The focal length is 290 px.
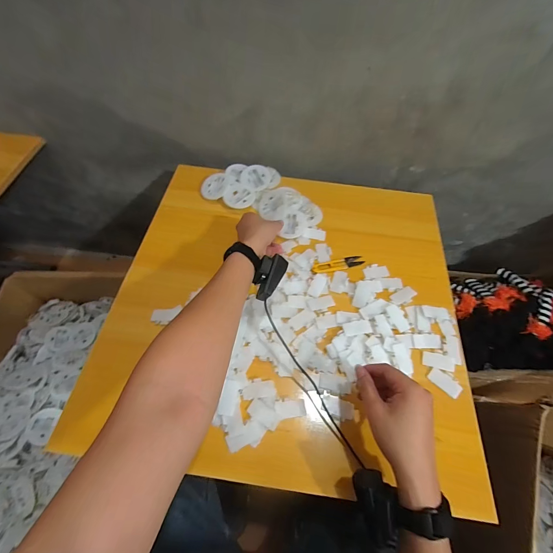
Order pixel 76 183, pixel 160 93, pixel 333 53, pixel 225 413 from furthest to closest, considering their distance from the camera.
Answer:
1. pixel 76 183
2. pixel 160 93
3. pixel 333 53
4. pixel 225 413

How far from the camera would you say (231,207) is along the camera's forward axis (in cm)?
63.0

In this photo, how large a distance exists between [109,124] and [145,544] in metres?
0.825

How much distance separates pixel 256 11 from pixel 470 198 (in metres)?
0.633

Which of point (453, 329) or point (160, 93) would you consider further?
point (160, 93)

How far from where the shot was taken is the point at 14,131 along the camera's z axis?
0.753 m

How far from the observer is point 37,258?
3.850ft

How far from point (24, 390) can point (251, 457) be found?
56.7 centimetres

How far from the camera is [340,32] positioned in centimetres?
51.2

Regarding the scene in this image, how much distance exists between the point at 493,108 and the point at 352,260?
0.388m

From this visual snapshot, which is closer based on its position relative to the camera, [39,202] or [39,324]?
[39,324]

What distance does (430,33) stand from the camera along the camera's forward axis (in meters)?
0.489

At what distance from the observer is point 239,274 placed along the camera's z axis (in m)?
0.389

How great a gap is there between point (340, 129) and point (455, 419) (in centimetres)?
58.0

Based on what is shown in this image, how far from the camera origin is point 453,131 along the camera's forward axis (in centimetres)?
60.1

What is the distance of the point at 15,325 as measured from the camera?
764 millimetres

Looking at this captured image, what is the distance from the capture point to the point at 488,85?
20.76 inches

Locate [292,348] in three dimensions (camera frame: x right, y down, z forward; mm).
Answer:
(27, 117, 476)

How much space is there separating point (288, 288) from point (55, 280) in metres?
0.704

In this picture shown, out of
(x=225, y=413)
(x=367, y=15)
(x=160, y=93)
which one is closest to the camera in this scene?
(x=225, y=413)

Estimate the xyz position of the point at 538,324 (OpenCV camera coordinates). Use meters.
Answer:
(0.598, 0.110, 0.672)

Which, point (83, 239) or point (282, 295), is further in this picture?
point (83, 239)

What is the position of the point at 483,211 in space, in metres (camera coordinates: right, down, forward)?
(0.548, -0.173, 0.782)
